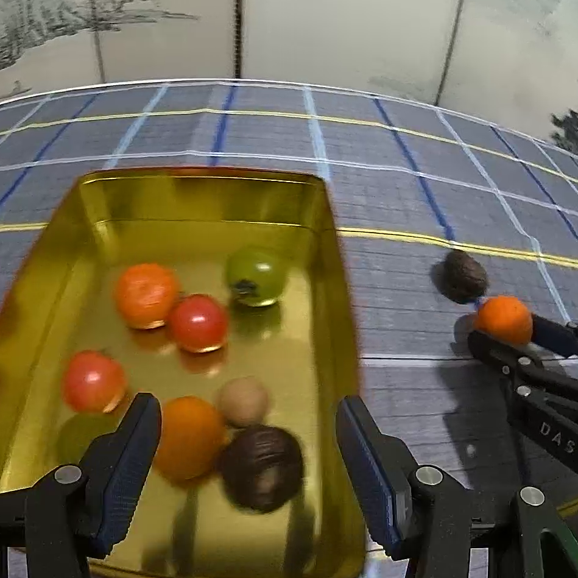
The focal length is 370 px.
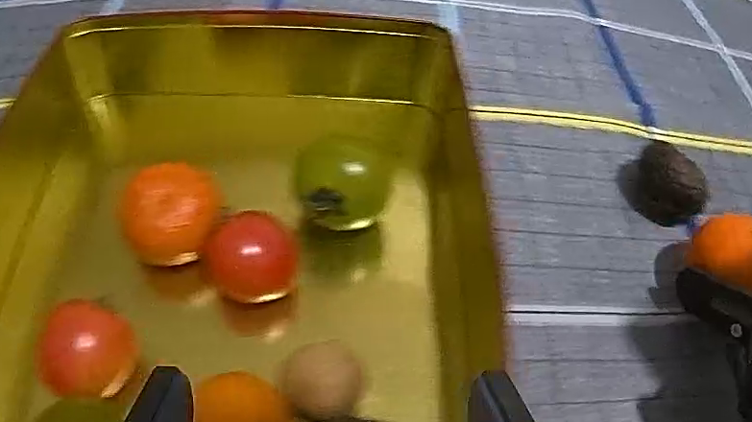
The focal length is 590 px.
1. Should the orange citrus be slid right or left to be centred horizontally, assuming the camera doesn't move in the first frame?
right
